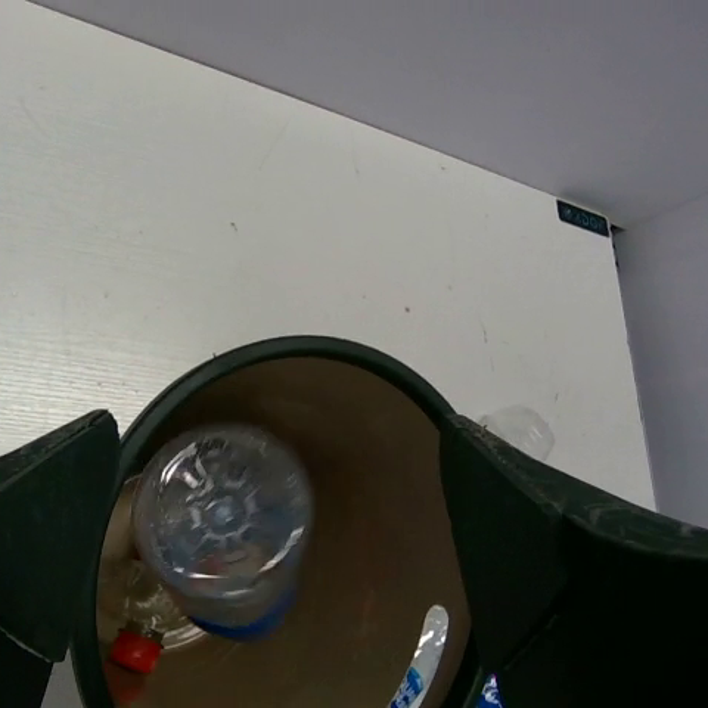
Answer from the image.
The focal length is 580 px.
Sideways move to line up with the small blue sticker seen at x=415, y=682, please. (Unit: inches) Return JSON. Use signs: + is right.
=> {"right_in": 2.5}
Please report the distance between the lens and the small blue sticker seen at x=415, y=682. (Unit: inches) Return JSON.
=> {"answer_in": 10.9}
